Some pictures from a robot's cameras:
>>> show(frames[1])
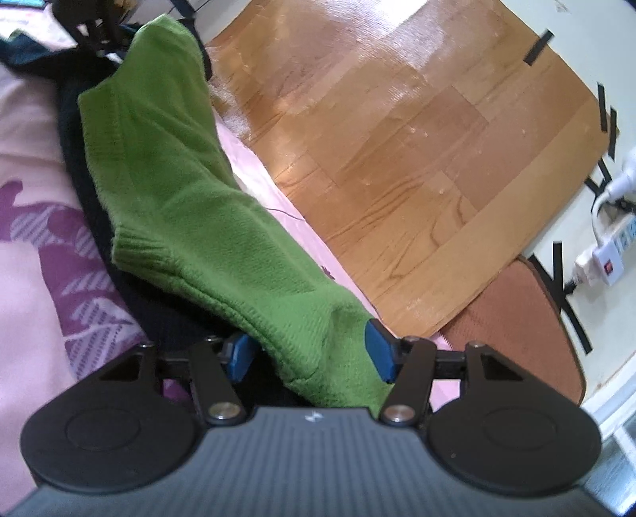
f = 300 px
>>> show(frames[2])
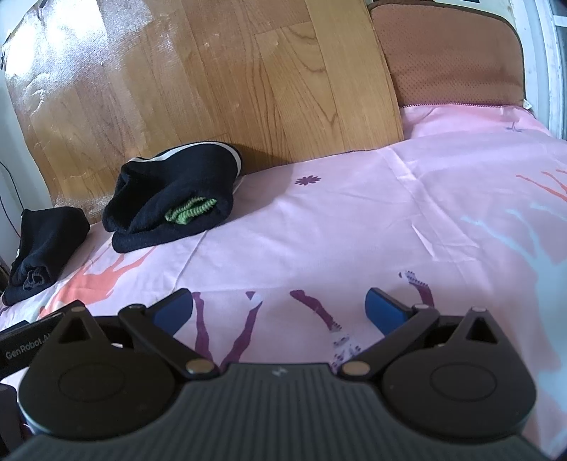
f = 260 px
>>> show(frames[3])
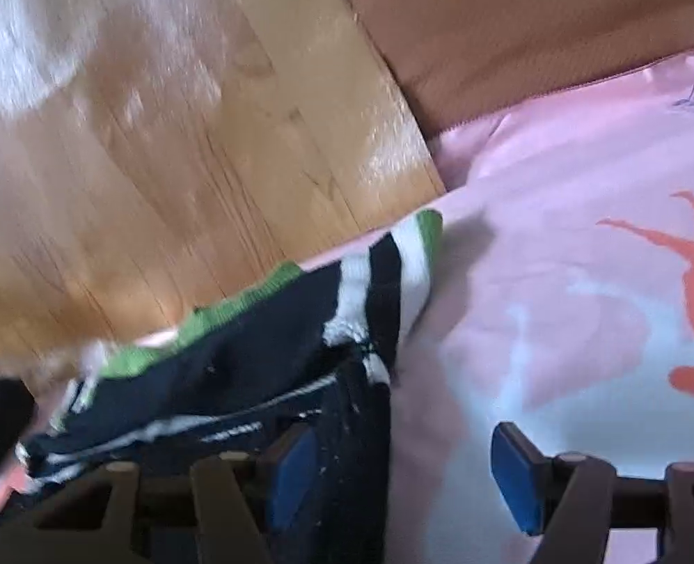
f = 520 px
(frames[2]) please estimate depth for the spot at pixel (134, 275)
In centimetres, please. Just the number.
24.0
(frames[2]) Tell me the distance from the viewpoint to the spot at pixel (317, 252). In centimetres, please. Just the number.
20.3
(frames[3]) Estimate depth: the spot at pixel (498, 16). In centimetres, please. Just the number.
36.4
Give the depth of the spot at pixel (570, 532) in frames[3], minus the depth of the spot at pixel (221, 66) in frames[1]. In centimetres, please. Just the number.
-59.4
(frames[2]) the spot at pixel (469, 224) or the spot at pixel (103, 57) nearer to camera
spot at pixel (469, 224)
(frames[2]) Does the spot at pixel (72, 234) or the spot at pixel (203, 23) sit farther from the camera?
spot at pixel (72, 234)
